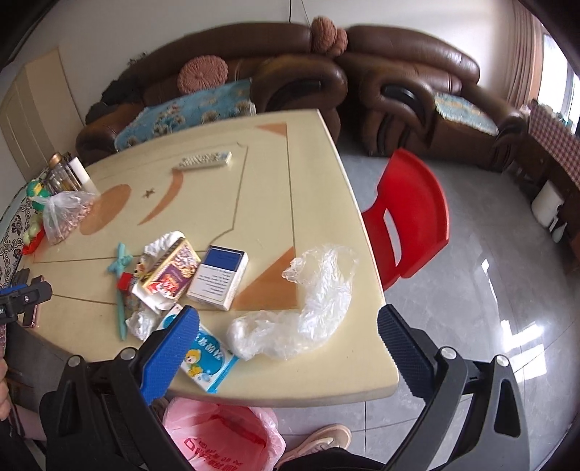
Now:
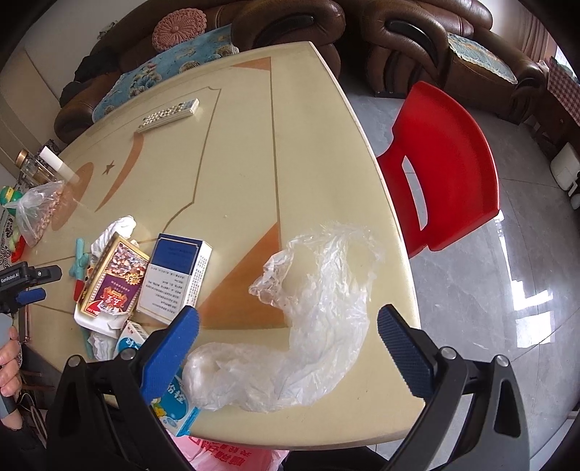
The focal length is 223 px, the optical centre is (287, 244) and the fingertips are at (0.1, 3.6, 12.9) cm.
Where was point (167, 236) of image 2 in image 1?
[216, 247]
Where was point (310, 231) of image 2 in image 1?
[315, 248]
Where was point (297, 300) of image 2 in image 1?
[308, 282]
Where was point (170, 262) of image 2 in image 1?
[219, 263]
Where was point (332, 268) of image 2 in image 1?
[329, 265]
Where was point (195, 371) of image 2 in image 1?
[239, 328]
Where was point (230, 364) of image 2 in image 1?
[264, 322]
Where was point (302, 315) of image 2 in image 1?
[310, 290]
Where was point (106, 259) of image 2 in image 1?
[173, 253]
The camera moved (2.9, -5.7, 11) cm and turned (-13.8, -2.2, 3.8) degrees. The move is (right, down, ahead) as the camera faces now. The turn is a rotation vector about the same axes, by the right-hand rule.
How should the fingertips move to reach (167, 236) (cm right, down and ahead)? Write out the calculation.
In image 1: (216, 247)
Lens distortion: too large to triangulate
Depth ≈ 20.3 cm
Right of the camera ≈ -12.2 cm
Down from the camera ≈ -0.8 cm
From the fingertips = (right, down, depth) - fingertips = (-12.2, -0.8, 20.3) - (0.1, 3.6, 12.9) = (-12.3, -4.4, 7.4) cm
Is that point where the fingertips would close? no
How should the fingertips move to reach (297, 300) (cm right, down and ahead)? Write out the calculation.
In image 1: (308, 282)
Lens distortion: small
With the camera's turn undone = (308, 282) rotated by (13.8, 2.2, -3.8) degrees = (317, 226)
Disparity in y = 226 - 300 = -74 px
Pixels from centre = 226 - 244 = -18 px
Depth = (focal length * move down - pixels from centre * move ahead) / disparity = (223 * (-5.7) - (-18) * 11) / (-74) = (-1271.1 - (-198)) / (-74) = -1073.1 / (-74) = 14.5 cm
Right of the camera = (x - centre x) * depth / focal length = (297 - 287) * 14.5 / 223 = 0.7 cm
Down from the camera = (y - centre y) * depth / focal length = (300 - 244) * 14.5 / 223 = 3.6 cm
From the fingertips = (right, down, depth) - fingertips = (0.7, 3.6, 14.5) - (0.1, 3.6, 12.9) = (0.6, 0.0, 1.6) cm
Is that point where the fingertips would close? no
